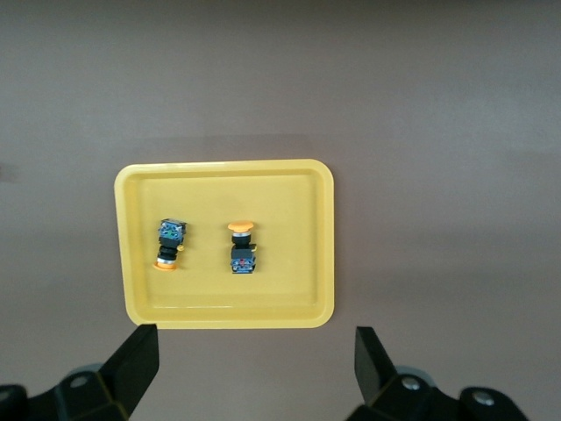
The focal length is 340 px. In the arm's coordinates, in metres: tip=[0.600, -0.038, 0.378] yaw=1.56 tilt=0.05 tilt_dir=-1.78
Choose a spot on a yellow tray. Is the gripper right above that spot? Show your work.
Yellow tray: at (285, 195)
Where the gripper would land: (284, 223)
Gap right in the picture ≈ 0.002 m
Gap up in the picture ≈ 0.046 m
Picture right, in the arm's axes = (cos(yaw), sin(yaw)) = (cos(1.56), sin(1.56)) = (0.011, 1.000)
Picture up, in the arm's axes = (-sin(yaw), cos(yaw)) = (-1.000, 0.011)
Move = gap right × picture right + gap up × picture up = 0.002 × (0.011, 1.000) + 0.046 × (-1.000, 0.011) = (-0.046, 0.003) m
Goal = tip + move = (0.600, -0.038) + (-0.046, 0.003) = (0.554, -0.035) m
Length of the move = √((-0.046)² + 0.003²) = 0.046 m
Lined up (within 0.02 m)? 0.046 ≥ 0.02, so no
